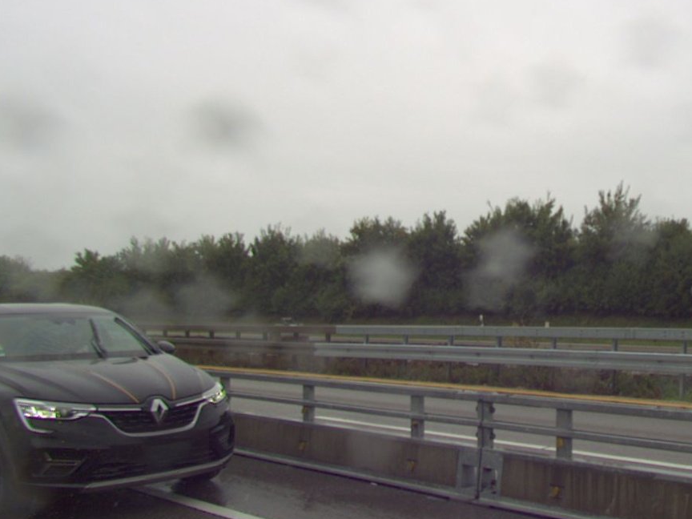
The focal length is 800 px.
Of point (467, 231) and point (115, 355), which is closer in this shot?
point (115, 355)

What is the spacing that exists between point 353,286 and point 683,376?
4486 centimetres

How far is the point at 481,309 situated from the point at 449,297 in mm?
3231

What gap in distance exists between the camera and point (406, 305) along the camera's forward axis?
173 ft

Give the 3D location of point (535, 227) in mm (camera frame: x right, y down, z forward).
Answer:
(11554, -1930, 47649)

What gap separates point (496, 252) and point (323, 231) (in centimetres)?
1820

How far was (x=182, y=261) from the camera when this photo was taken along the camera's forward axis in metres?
74.7

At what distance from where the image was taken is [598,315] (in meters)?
42.0

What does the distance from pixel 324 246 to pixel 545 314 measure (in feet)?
68.5

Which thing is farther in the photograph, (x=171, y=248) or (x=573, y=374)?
(x=171, y=248)

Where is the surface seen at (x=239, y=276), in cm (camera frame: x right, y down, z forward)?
(-870, 149, 6941)

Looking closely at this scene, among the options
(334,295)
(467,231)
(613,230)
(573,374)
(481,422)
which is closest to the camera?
(481,422)

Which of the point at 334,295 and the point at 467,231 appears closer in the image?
the point at 467,231

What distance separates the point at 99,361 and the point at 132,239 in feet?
260

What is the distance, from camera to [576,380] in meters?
14.6

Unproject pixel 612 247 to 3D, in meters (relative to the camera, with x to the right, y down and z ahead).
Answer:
(14.63, -0.66, 42.48)

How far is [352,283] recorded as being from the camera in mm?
55132

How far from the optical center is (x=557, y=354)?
14.1m

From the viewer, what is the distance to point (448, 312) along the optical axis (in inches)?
1992

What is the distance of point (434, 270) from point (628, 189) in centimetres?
1381

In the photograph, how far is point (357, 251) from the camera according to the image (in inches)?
2323

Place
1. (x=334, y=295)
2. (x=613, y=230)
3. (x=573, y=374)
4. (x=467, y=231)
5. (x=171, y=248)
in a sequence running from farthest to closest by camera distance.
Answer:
(x=171, y=248), (x=334, y=295), (x=467, y=231), (x=613, y=230), (x=573, y=374)

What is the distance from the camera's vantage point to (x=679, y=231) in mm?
41039
